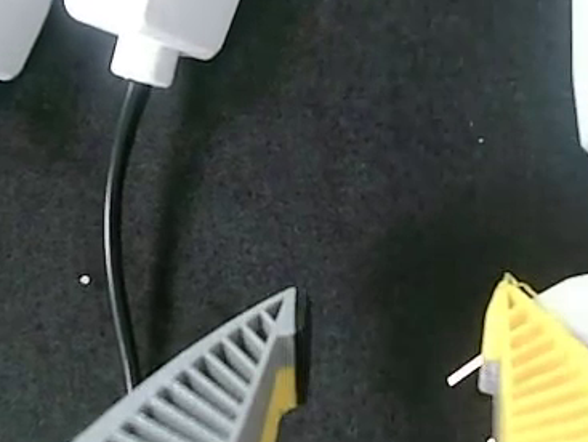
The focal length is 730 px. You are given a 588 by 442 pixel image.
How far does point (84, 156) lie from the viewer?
161 millimetres

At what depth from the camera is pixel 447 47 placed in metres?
0.14

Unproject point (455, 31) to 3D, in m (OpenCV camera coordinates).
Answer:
(0.030, -0.036, 0.135)

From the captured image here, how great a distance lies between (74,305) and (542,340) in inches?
3.94

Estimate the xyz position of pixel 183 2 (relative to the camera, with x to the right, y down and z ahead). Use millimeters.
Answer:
(-20, -39, 131)

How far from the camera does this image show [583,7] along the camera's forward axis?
0.10 m

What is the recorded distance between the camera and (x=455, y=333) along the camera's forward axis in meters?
0.14

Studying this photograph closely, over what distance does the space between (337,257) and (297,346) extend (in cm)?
3.3

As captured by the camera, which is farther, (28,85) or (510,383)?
(28,85)

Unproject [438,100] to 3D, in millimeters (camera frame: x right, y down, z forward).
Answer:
(27, -23, 136)

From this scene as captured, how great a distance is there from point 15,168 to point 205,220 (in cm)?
4.7

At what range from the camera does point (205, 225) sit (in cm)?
15.2

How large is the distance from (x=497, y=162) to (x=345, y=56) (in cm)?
3.6

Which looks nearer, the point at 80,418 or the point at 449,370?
the point at 449,370

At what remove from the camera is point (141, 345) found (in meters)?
0.16

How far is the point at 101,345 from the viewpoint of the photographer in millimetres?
161

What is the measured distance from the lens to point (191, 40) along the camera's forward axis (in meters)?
0.14

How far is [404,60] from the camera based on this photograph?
0.452 feet

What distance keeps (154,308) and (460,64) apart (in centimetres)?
8.0

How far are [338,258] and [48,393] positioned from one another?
73mm

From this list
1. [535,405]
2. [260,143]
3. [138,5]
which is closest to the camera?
[535,405]

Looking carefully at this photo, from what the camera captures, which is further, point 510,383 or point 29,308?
point 29,308

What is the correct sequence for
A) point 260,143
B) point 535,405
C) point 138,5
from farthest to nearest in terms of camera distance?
point 260,143 > point 138,5 > point 535,405
